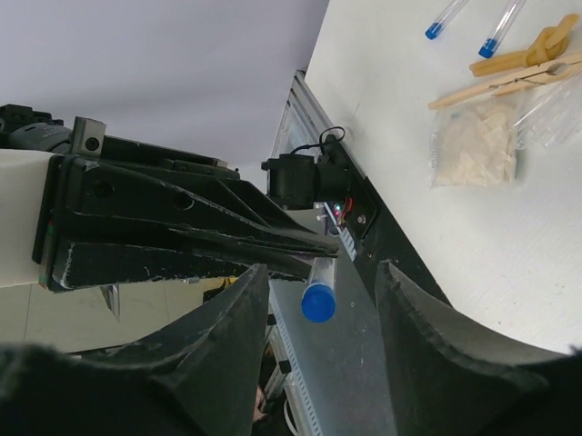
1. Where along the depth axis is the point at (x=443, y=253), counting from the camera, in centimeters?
The point at (x=443, y=253) sits about 45.3 centimeters away.
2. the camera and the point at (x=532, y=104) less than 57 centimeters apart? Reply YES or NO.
YES
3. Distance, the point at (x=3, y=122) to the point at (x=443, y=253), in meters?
~0.417 meters
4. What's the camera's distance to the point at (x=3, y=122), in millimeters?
220 millimeters.
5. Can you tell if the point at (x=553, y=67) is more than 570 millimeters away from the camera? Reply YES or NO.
NO
